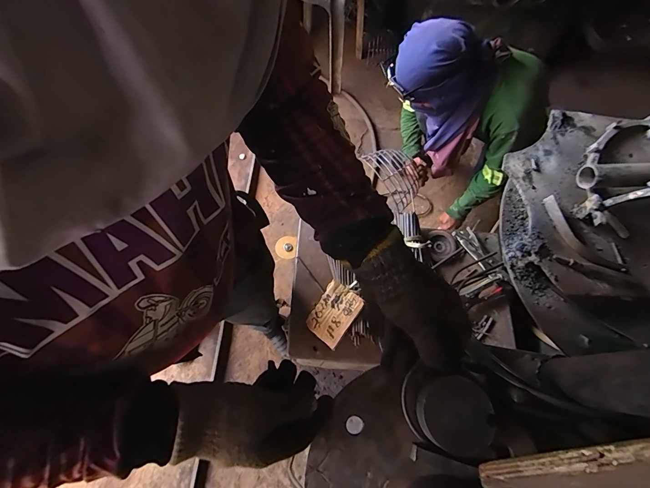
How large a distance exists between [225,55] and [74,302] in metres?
0.188

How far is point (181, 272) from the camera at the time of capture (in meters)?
0.270

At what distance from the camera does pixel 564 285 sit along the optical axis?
1.477 ft

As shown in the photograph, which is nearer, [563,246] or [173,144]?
[173,144]

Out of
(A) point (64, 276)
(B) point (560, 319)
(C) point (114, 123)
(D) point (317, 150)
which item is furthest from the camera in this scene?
(B) point (560, 319)

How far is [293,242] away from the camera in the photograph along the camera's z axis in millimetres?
1248

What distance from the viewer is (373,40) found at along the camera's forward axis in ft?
5.484

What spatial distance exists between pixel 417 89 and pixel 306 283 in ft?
1.871

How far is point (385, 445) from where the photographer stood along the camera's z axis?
13.75 inches

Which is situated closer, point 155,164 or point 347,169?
point 155,164

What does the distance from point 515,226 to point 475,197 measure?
0.767 meters

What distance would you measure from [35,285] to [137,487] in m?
1.231

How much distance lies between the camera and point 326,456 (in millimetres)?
348

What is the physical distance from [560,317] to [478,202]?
824 millimetres

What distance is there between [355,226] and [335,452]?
23.9 centimetres

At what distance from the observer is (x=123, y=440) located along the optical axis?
25.1cm

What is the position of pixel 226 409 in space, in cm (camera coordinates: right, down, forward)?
(-8.3, 13.9, 28.0)

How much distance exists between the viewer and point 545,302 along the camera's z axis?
466 mm

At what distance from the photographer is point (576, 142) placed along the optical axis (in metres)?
0.526

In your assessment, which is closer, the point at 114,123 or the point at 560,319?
the point at 114,123

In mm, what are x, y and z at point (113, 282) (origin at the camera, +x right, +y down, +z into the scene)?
(-150, 27, 235)

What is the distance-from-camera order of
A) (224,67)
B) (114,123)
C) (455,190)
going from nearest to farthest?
(114,123) < (224,67) < (455,190)

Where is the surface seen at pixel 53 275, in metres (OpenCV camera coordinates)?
(-0.165, 0.019, 0.201)
